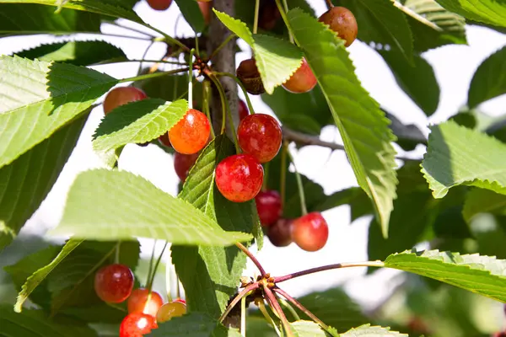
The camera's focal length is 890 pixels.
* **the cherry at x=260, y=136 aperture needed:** 2.0 cm
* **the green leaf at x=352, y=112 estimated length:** 8.4 cm
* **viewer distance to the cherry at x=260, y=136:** 36.8 cm
